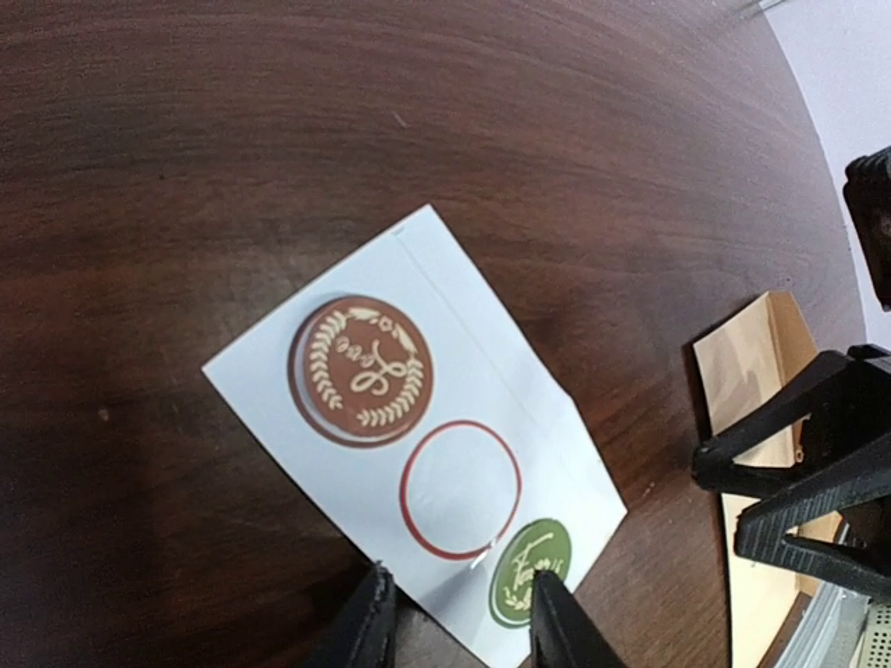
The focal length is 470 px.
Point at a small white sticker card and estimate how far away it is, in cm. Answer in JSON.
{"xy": [391, 386], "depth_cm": 10.3}
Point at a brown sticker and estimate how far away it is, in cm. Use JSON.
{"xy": [359, 365], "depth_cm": 9.9}
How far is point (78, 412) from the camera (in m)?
0.067
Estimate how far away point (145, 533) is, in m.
0.071
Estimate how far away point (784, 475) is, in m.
0.155
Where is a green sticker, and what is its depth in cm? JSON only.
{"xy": [539, 549], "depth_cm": 12.0}
